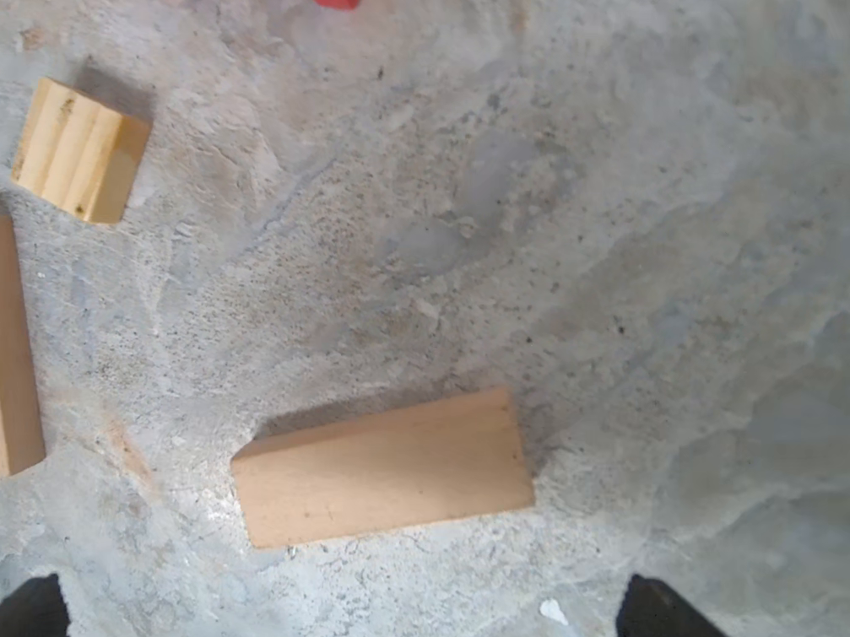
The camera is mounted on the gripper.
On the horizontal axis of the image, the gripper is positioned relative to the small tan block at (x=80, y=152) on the right.
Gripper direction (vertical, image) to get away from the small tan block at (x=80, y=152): down.
